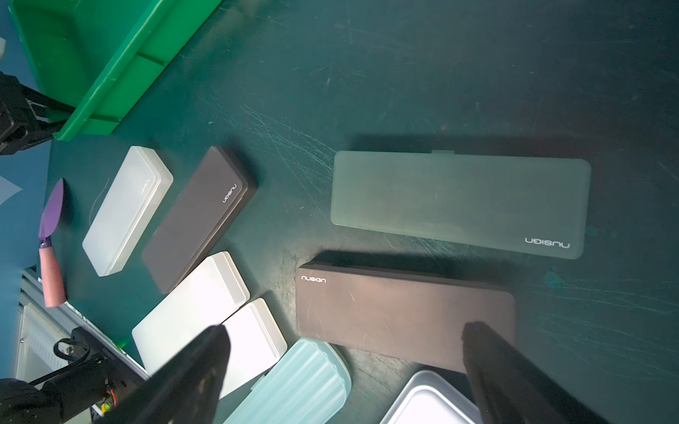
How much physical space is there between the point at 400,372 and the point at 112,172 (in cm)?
50.4

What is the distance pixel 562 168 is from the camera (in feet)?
0.597

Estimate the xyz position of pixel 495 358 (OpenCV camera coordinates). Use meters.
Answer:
(0.048, 0.041, 0.079)

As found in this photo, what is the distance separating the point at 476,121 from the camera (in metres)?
0.221

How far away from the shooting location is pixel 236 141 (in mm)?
316

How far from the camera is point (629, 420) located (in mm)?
199

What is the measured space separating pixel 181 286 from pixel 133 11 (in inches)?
15.33

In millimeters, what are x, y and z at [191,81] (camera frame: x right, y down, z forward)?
(-201, -165, 338)

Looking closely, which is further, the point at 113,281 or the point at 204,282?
the point at 113,281

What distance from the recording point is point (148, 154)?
0.355 metres

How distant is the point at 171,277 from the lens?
0.334m

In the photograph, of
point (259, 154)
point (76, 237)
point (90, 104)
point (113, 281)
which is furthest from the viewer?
point (76, 237)

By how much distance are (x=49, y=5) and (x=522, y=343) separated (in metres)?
0.808

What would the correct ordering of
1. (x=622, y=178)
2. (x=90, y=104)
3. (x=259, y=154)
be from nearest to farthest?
(x=622, y=178), (x=259, y=154), (x=90, y=104)

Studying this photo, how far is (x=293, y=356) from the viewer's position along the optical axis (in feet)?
0.929

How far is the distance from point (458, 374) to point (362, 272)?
125mm

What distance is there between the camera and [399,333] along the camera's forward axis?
23.3 cm

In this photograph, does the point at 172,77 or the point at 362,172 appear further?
the point at 172,77

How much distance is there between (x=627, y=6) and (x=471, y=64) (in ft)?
0.349

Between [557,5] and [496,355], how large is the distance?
0.261 meters

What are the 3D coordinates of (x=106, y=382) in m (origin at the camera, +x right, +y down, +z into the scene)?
(-0.376, 0.256, 0.419)

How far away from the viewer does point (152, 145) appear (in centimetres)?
37.4

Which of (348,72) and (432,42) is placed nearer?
(432,42)
